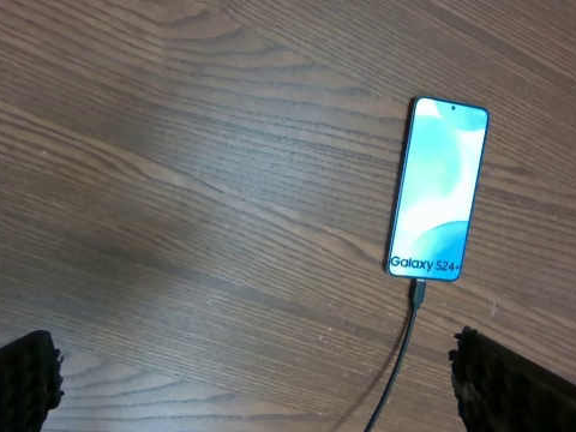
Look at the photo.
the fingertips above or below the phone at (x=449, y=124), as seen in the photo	Below
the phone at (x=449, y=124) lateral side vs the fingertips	Right
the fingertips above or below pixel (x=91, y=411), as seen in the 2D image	Above
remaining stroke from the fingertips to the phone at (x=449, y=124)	267 mm
